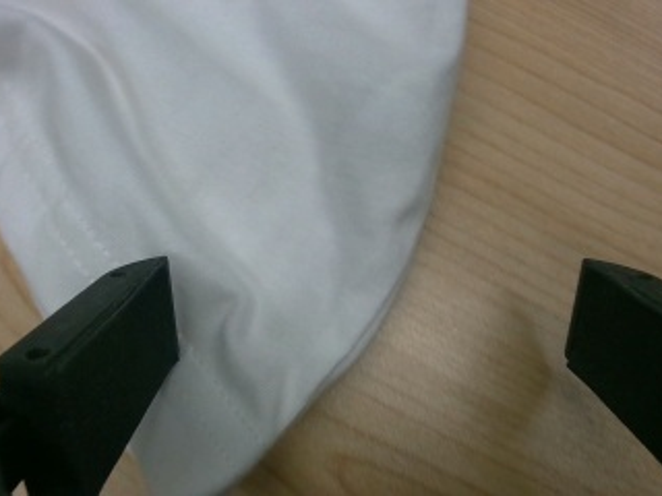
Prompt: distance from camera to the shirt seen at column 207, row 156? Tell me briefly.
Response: 11.5 centimeters from the camera.

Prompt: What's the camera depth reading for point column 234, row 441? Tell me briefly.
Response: About 8.4 centimeters.

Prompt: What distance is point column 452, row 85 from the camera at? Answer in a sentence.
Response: It's about 12.7 centimeters away.

